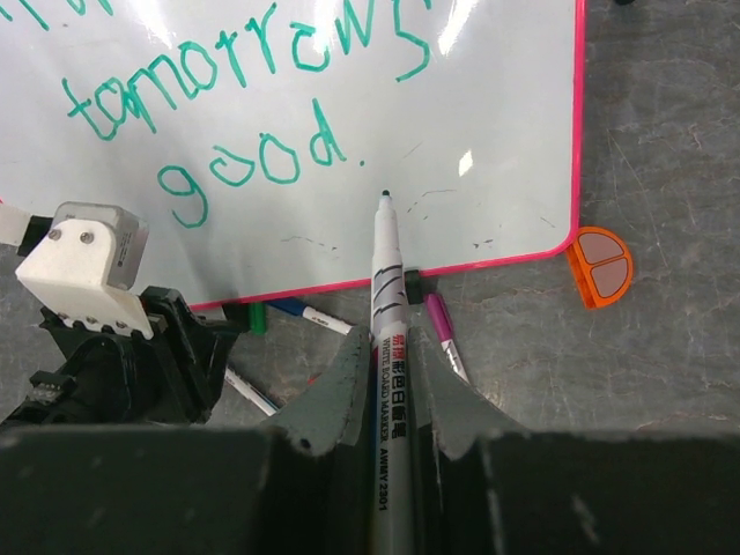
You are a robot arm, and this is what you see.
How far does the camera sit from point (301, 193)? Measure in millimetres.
361 millimetres
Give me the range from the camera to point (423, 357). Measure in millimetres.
114 millimetres
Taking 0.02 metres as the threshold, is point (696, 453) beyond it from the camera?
yes
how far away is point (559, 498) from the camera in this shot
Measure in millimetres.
31 millimetres
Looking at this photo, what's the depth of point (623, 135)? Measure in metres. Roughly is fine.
0.41 metres
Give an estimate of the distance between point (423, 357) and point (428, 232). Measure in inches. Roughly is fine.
11 inches
